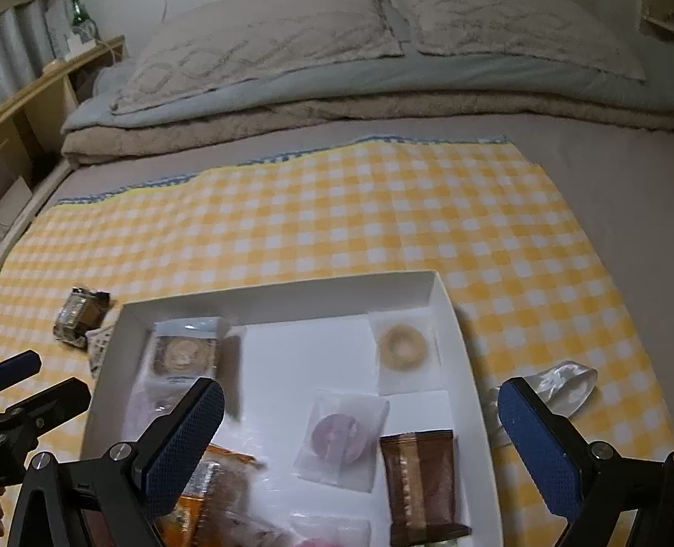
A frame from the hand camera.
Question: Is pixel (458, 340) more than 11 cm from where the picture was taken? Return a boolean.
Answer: true

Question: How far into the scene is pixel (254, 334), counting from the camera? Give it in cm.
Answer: 30.6

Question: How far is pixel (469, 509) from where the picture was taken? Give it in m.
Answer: 0.177

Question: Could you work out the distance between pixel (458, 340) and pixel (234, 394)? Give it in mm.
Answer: 194

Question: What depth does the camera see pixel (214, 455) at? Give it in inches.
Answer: 8.6

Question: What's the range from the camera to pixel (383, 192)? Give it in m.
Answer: 0.414

